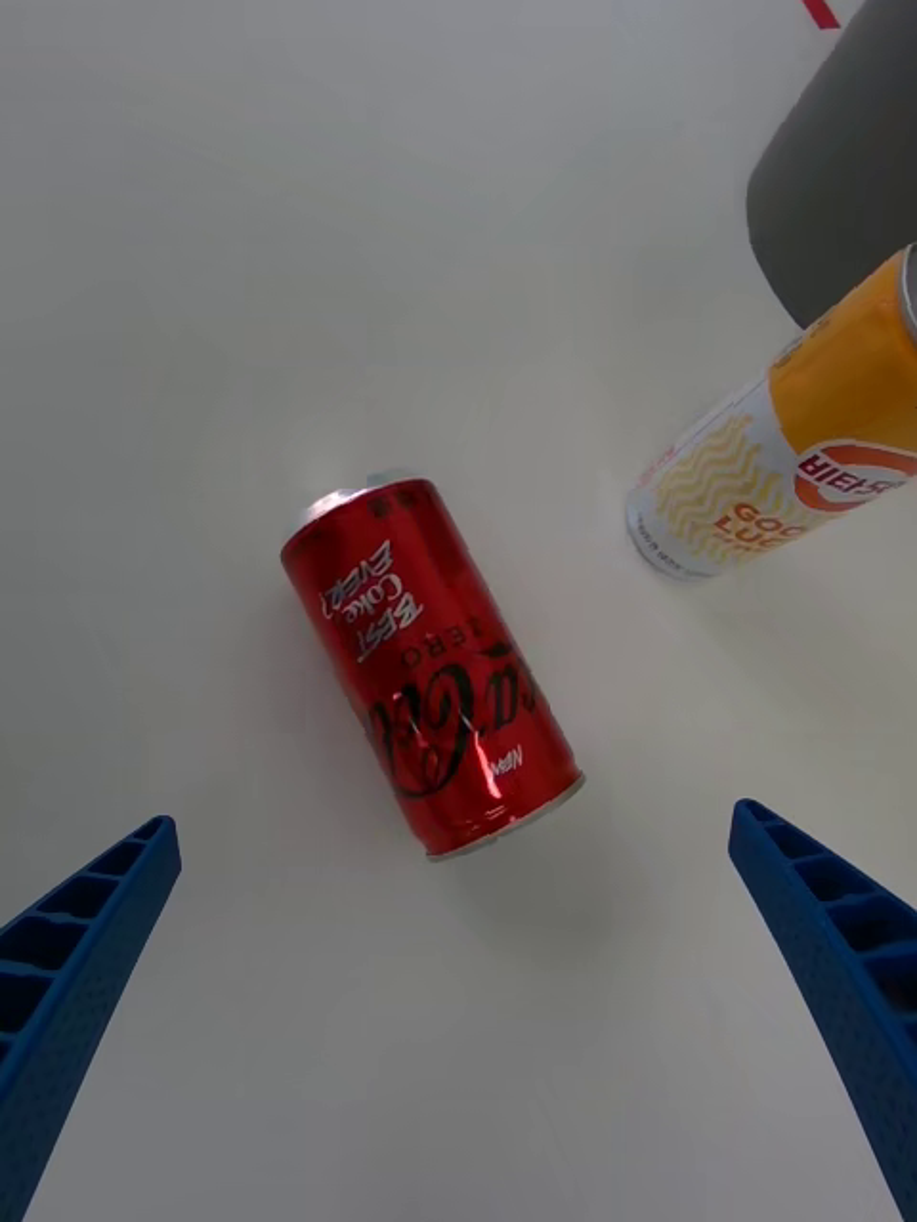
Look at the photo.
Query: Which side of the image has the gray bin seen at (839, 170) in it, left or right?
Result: Right
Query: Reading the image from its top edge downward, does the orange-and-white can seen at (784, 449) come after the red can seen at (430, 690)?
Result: No
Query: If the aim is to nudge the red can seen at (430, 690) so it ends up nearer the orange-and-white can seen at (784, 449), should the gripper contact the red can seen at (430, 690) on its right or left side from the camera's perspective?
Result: Left
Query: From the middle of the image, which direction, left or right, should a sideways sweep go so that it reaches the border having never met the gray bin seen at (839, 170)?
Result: Left
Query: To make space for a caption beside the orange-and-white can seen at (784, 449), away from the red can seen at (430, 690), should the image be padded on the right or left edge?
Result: Right
